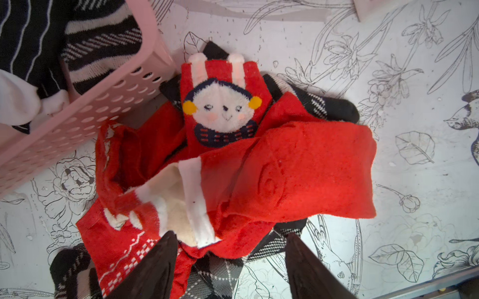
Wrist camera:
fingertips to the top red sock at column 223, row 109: left 0 inches, up 2 inches, forward 3 inches
